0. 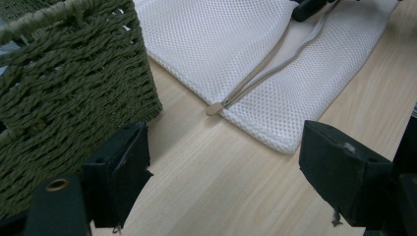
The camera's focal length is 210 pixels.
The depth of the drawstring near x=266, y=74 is 23 cm.
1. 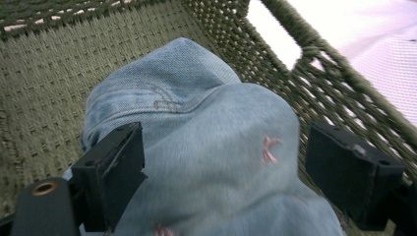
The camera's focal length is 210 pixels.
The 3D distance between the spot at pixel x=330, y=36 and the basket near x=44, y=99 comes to 40 cm.
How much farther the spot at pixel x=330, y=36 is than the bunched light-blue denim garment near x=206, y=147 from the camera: 22 cm.
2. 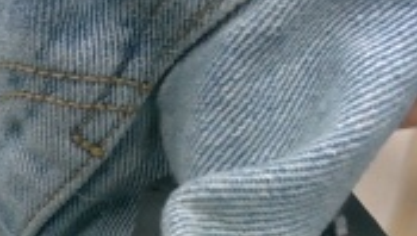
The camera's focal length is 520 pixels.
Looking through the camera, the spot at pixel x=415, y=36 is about 8 cm away.
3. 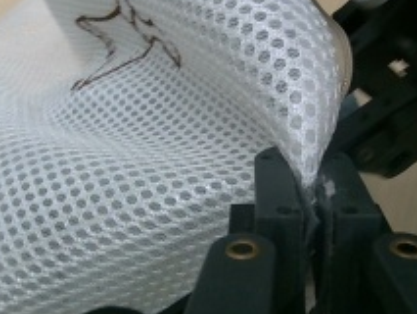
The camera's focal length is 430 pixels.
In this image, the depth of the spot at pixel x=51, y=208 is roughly 13 cm.
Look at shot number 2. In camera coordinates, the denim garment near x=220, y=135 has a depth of 8 cm.
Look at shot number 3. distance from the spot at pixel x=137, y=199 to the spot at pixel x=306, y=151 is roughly 5 cm
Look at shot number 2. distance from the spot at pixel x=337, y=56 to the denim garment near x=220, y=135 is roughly 2 cm
